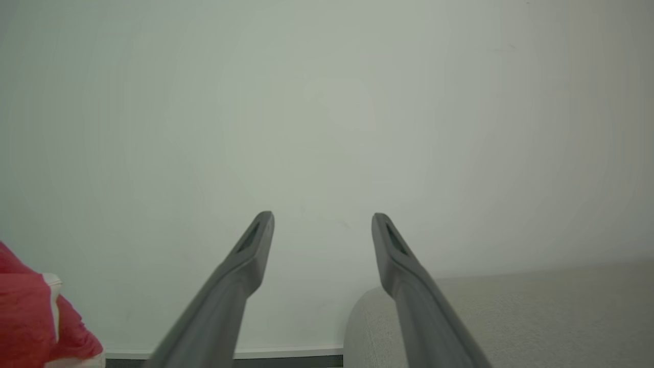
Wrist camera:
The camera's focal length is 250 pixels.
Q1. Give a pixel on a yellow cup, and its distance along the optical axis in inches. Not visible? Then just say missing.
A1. missing

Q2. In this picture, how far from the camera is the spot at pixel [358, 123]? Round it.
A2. Its depth is about 24 in.

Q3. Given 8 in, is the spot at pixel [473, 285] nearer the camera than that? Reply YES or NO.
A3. NO

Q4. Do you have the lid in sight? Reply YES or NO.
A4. NO

